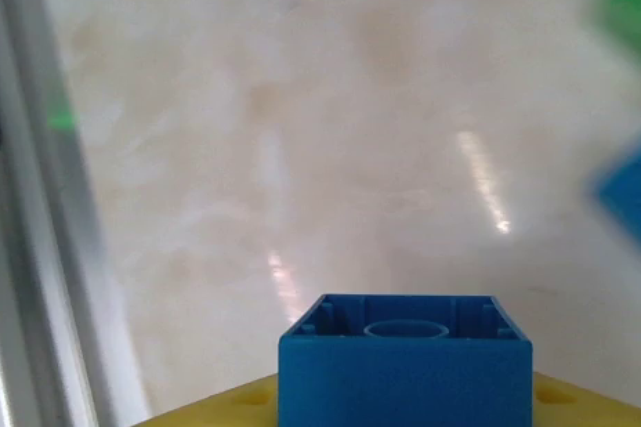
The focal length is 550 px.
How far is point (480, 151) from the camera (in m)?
0.140
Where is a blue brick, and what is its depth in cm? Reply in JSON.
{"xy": [406, 420], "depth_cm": 6.0}
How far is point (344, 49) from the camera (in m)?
0.153
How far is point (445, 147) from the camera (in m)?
0.142
